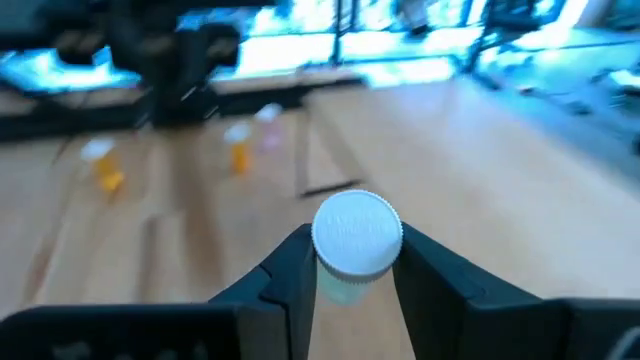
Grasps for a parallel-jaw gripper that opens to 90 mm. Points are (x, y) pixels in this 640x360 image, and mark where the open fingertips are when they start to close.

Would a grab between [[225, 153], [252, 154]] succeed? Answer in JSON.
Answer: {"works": true}

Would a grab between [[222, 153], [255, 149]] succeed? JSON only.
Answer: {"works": true}

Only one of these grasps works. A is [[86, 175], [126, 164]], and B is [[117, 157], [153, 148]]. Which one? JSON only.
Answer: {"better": "A", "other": "finger_hits_object"}

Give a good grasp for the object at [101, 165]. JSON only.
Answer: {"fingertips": [[88, 165], [122, 167]]}

